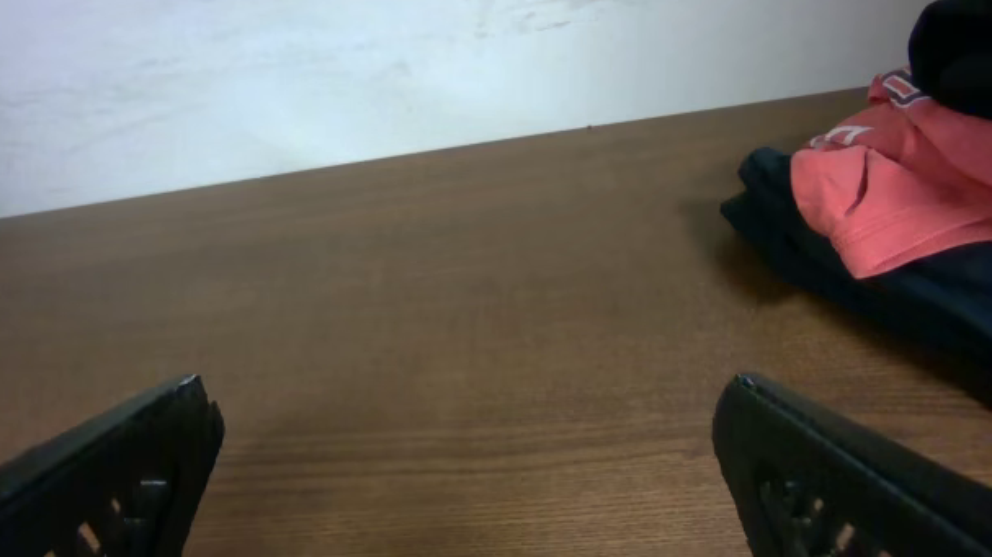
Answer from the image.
Operator: What about the dark garment near (950, 43), within 30 inches of the jaw tips?
Robot: Yep
